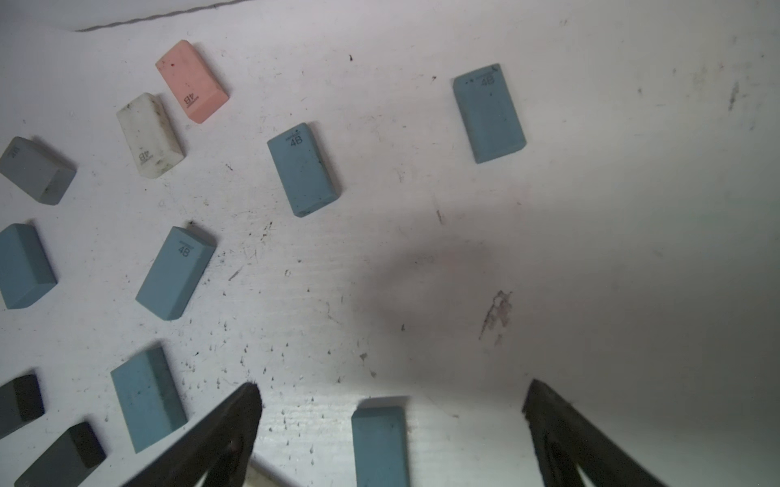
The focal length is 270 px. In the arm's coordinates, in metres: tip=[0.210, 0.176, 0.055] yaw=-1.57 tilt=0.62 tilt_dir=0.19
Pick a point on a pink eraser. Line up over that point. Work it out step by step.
Pink eraser: at (188, 76)
Spot straight below the gripper: (405, 358)
Offset right in the picture ≈ -0.132 m
Offset up in the picture ≈ 0.152 m
Picture right, in the arm's axes = (cos(yaw), sin(yaw)) = (cos(-1.57), sin(-1.57)) = (0.001, -1.000)
Picture up, in the arm's axes = (-sin(yaw), cos(yaw)) = (1.000, 0.001)
Move = offset right · picture right + offset up · picture up = -0.132 · (0.001, -1.000) + 0.152 · (1.000, 0.001) = (0.152, 0.132) m
Target = tip + move = (0.210, 0.176) + (0.152, 0.132) = (0.362, 0.308) m
Length of the move = √(0.152² + 0.132²) = 0.201 m
Lined up before moving (within 0.02 m)? 0.201 ≥ 0.02, so no
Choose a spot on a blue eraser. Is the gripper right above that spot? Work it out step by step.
Blue eraser: at (486, 105)
Spot straight below the gripper: (405, 358)
Offset right in the picture ≈ 0.043 m
Offset up in the picture ≈ 0.122 m
Picture right, in the arm's axes = (cos(yaw), sin(yaw)) = (cos(-1.57), sin(-1.57)) = (0.001, -1.000)
Picture up, in the arm's axes = (-sin(yaw), cos(yaw)) = (1.000, 0.001)
Move = offset right · picture right + offset up · picture up = 0.043 · (0.001, -1.000) + 0.122 · (1.000, 0.001) = (0.122, -0.043) m
Target = tip + move = (0.210, 0.176) + (0.122, -0.043) = (0.332, 0.133) m
Length of the move = √(0.122² + (-0.043)²) = 0.129 m
Lined up (within 0.02 m)? 0.129 ≥ 0.02, so no
